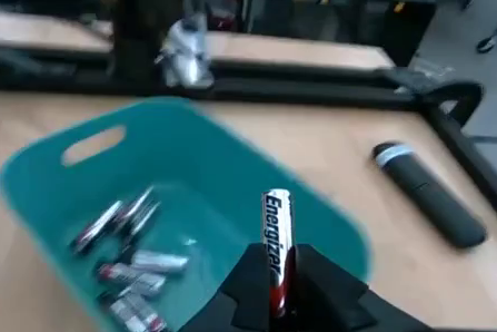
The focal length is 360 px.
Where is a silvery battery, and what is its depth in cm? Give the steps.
Pixel: (145, 283)
Endpoints: (97, 268), (161, 288)
Apparent size = √((161 − 97)² + (288 − 268)²) = 67 px
True size ≈ 4.7 cm
Distance = focal length × true size ÷ apparent size = 360 × 4.7 ÷ 67 = 25.3 cm
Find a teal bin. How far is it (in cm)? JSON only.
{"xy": [179, 153], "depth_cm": 29.8}
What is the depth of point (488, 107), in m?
2.473
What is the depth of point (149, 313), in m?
0.234
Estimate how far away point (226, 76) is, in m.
0.460
